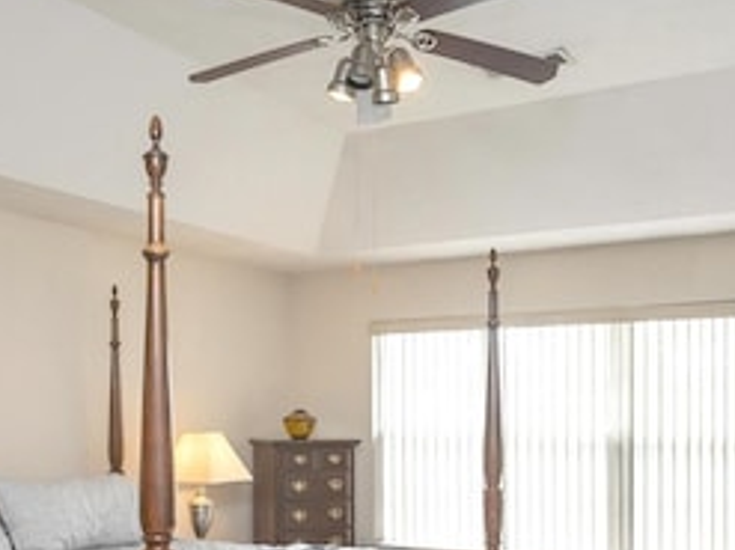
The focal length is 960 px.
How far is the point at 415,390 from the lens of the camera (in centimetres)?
612

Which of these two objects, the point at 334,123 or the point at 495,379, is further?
the point at 334,123

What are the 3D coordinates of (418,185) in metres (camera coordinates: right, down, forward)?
(0.28, -0.46, 5.28)

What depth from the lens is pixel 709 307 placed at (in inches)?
205

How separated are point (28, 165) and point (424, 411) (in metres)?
3.05

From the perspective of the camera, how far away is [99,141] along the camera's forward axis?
4137 millimetres

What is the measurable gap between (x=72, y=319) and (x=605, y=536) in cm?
322

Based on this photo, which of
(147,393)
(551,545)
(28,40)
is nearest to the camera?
(147,393)

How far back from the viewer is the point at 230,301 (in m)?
6.06

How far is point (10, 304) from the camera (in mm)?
4610

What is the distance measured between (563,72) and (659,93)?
0.46 metres

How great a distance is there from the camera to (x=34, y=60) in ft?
12.0

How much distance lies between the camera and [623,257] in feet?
17.9

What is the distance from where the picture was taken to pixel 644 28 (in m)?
3.75

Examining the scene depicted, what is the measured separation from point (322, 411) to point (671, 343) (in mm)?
2318

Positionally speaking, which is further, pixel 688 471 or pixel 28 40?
pixel 688 471

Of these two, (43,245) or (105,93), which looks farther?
(43,245)

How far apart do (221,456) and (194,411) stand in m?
0.56

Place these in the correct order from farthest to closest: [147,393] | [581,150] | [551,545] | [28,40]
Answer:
[551,545], [581,150], [28,40], [147,393]

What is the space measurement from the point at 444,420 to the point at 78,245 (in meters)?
2.47

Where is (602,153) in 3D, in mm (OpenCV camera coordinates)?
(1122, -561, 4673)

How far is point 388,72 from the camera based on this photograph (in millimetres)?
2826

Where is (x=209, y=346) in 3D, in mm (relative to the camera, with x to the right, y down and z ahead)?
(-964, 454, 5846)
